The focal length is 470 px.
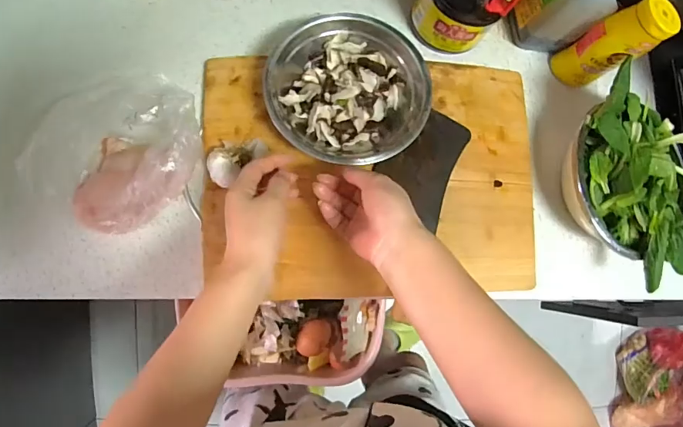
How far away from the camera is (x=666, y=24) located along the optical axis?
16.17 inches

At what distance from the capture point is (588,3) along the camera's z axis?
465mm

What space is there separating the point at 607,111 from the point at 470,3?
0.681 feet

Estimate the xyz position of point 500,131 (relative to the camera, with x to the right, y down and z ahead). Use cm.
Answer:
(20.3, -11.1, 58.3)

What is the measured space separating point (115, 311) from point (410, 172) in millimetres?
1027

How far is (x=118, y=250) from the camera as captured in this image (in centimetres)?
52.1

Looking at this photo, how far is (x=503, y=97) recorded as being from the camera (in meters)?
0.59

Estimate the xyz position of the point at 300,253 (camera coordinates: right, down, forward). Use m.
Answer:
(-0.046, 0.045, 0.535)

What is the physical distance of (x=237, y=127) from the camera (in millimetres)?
546

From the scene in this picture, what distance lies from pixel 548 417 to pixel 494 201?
1.105 feet

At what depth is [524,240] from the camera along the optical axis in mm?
575

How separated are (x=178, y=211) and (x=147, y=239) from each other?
50 mm

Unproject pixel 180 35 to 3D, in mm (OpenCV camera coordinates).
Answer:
(-208, -242, 570)

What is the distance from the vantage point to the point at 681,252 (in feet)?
1.63

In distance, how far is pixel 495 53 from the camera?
61.8cm

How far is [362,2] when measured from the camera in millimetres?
602
